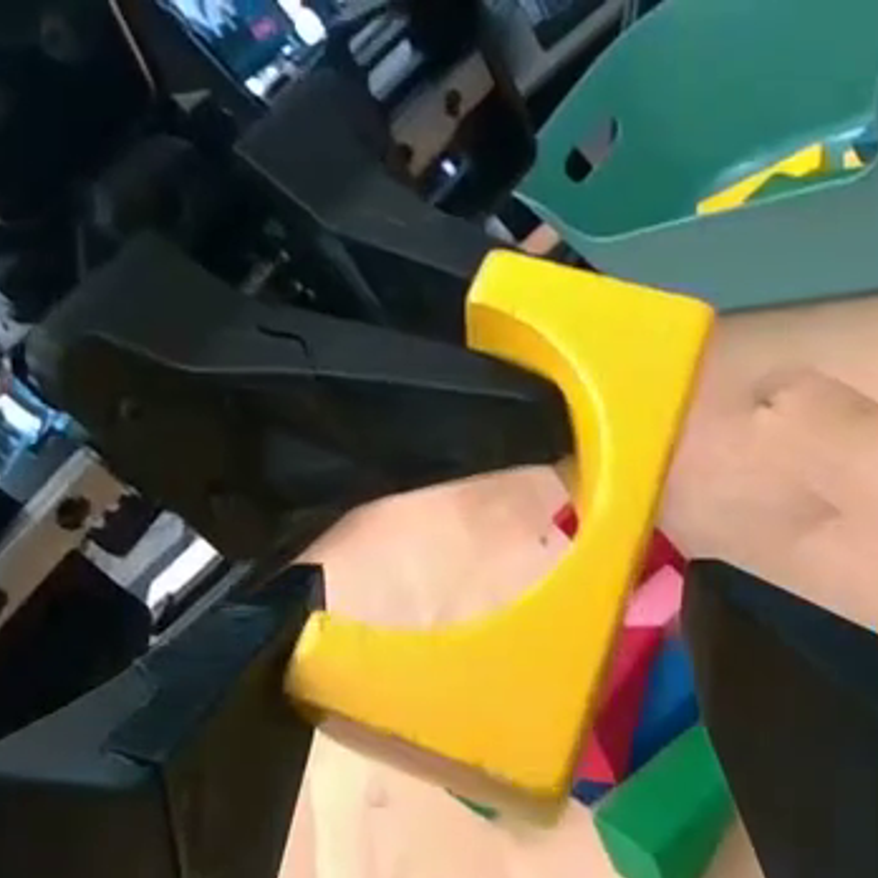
If the image were rotated 180 degrees, which side would the red block located at (x=619, y=732) be on, left or right?
A) right
B) left
=> B
Does the yellow arch block located at (x=462, y=702) fall short of being as close to the camera as the red block located at (x=619, y=732)?
A) no
B) yes
=> A
Turn the picture a full 360 degrees. Is the red block located at (x=619, y=732) now to the left or right of the yellow arch block located at (x=462, y=702)?
A) left
B) right
=> B
